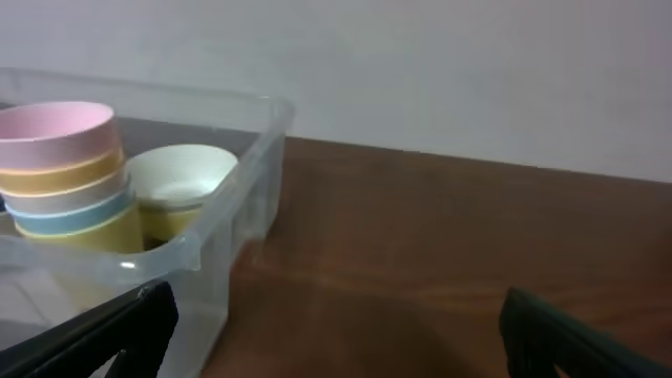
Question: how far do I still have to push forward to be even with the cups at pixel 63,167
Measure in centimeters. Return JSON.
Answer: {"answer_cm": 11.6}

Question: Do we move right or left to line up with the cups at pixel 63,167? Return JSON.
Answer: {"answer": "left"}

